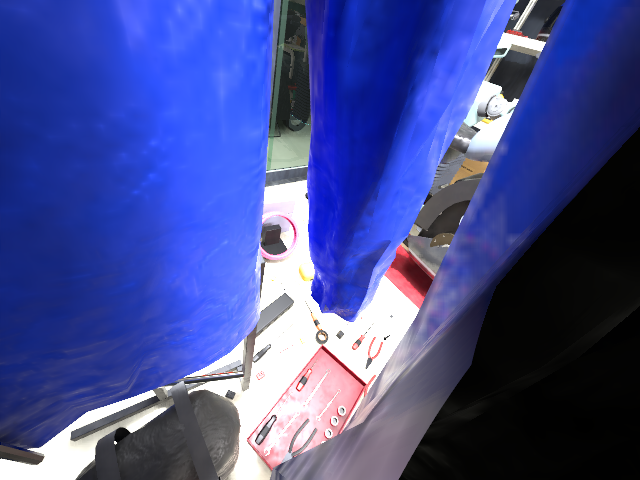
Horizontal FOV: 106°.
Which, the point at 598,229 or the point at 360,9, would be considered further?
the point at 360,9

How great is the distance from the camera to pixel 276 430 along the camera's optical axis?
0.87 metres

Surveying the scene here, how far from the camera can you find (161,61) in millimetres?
98

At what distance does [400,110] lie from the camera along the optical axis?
0.14m

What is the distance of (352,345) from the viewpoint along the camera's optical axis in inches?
45.63

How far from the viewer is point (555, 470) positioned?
8.2cm

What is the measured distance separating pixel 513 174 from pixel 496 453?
125mm

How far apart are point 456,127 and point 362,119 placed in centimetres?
7.3

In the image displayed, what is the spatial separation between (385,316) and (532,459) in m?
1.34

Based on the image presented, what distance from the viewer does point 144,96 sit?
9.8cm

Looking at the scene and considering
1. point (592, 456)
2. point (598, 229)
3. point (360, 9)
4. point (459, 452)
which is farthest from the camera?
point (360, 9)

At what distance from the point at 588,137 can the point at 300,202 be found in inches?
77.30

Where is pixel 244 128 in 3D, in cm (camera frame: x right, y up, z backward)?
(-4.6, 6.8, -14.6)

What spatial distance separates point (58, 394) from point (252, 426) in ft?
2.84

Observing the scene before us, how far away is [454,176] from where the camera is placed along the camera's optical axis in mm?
2034

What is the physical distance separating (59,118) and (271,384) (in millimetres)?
1089

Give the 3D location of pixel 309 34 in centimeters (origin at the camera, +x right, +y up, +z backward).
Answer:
(-0.7, 13.7, -16.0)

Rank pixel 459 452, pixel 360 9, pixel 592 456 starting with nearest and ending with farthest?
pixel 592 456 < pixel 459 452 < pixel 360 9

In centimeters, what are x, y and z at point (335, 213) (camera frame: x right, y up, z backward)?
(1.5, 2.6, -23.3)

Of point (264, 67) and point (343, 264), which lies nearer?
point (264, 67)

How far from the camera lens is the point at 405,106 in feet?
0.44

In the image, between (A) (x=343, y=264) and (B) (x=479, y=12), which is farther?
(A) (x=343, y=264)

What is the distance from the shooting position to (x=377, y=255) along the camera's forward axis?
0.24 metres
